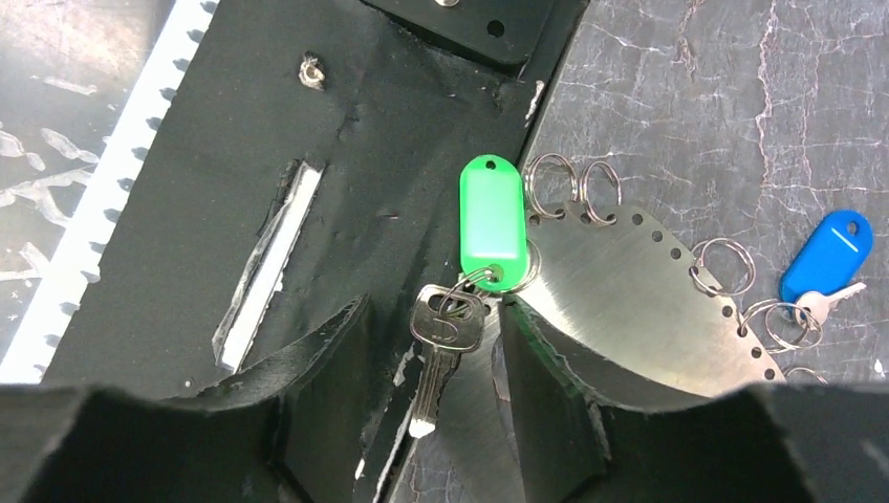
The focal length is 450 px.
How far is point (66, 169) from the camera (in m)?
0.145
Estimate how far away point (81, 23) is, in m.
0.147
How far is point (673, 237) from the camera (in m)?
0.169
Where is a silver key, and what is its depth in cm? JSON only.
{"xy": [446, 346], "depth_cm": 15.0}
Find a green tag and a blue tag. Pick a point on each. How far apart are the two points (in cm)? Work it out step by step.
Green tag: at (493, 222), depth: about 14.8 cm
Blue tag: at (828, 257), depth: about 17.3 cm
Offset across the image: about 13.3 cm
Depth offset = 17.3 - 14.8 = 2.5 cm
Total distance = sqrt(offset across the image^2 + depth offset^2) = sqrt(13.3^2 + 2.5^2) = 13.5 cm
